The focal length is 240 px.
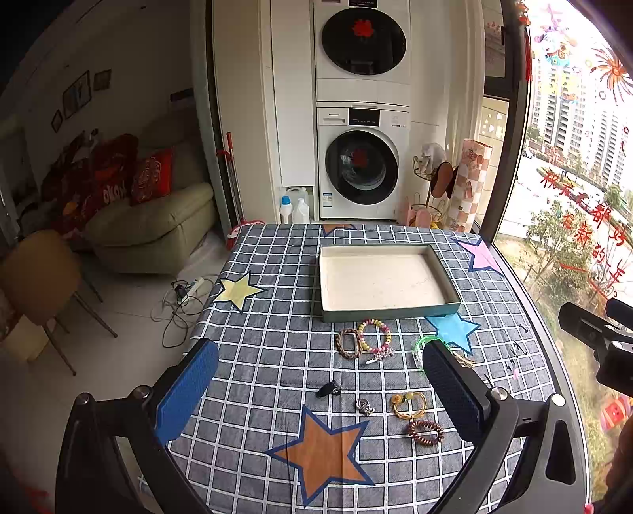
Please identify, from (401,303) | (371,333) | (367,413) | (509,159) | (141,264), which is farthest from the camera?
(141,264)

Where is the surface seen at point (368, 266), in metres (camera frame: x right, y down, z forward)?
(0.118, -0.010, 0.580)

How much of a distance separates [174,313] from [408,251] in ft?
3.982

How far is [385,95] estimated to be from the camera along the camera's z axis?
117.0cm

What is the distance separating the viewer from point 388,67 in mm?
1035

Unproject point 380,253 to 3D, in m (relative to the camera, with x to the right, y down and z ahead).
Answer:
(0.157, -0.044, 0.611)

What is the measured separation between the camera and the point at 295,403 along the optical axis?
0.343 m

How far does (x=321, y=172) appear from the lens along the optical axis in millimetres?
1563

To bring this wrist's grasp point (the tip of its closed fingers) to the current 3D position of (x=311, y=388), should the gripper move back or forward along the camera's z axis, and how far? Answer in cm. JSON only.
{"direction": "forward", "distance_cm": 23.1}

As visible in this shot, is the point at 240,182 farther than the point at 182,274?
No

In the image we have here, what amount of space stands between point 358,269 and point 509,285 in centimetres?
43.1

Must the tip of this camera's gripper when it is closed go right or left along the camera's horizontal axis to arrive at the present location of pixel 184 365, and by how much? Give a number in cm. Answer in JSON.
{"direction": "left", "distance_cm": 5.4}

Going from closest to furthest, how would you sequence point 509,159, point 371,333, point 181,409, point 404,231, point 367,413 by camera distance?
1. point 181,409
2. point 367,413
3. point 371,333
4. point 404,231
5. point 509,159

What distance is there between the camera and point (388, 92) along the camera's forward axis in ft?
3.790

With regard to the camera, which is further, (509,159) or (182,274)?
(182,274)

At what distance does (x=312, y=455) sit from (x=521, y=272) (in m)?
1.438

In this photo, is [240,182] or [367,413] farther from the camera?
[240,182]

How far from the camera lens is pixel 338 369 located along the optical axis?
386 millimetres

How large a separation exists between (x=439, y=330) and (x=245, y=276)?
44.9cm

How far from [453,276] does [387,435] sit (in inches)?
16.35

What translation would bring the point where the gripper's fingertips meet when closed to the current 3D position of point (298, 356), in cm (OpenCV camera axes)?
(-3.7, 11.5, 27.9)

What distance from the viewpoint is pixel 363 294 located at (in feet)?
1.681

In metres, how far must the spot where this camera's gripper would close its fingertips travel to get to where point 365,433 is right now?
0.277

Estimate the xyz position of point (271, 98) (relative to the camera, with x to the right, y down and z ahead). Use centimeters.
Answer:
(-28.3, -103.1, 118.4)

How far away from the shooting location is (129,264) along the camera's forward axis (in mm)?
1197

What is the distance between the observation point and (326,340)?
43.4 centimetres

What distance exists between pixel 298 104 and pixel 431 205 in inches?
44.56
